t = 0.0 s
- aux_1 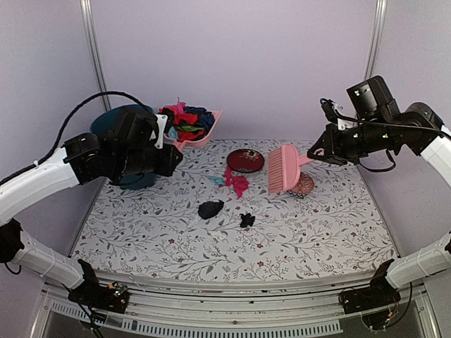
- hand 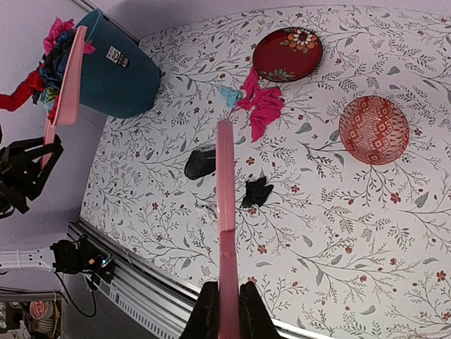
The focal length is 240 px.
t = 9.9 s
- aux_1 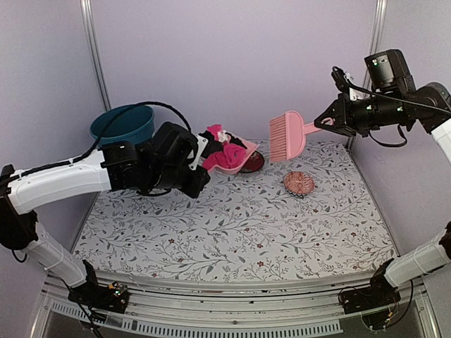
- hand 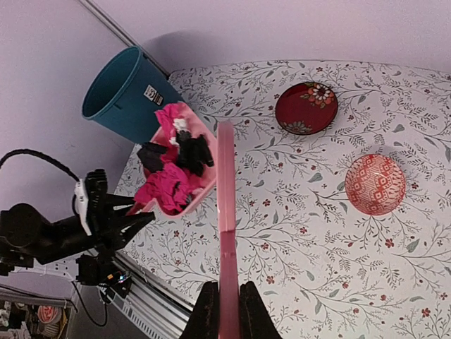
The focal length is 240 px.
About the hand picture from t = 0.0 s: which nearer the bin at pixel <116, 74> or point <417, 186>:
Point <417, 186>.
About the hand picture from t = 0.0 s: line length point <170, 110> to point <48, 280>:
29.8in.
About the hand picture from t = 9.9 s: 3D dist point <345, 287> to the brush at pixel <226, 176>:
15.8in.
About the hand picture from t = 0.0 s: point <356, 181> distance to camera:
14.4in.
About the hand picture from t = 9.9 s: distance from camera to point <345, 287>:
14.9in.
